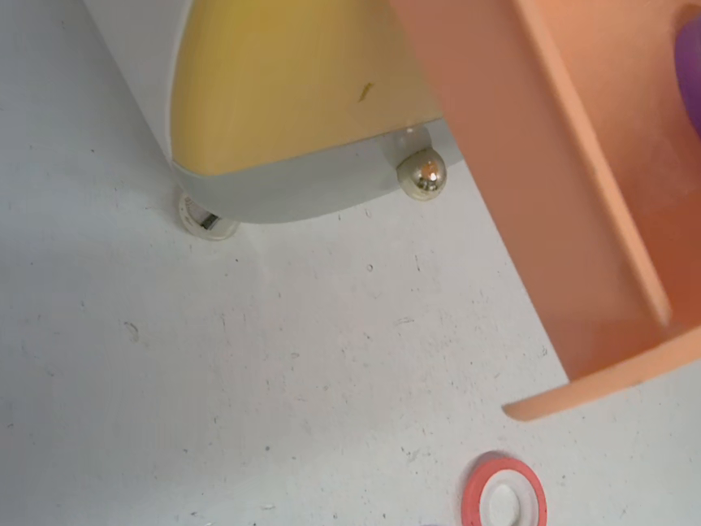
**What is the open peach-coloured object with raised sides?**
A drawer

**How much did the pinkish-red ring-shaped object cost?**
I can't tell its price from the photo.

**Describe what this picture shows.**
An open peach drawer with something purple inside sticks out beside a yellow, grey and white unit, above a scuffed pale surface with a pinkish-red ring-shaped object on it.

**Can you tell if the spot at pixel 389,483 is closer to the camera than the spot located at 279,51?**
no

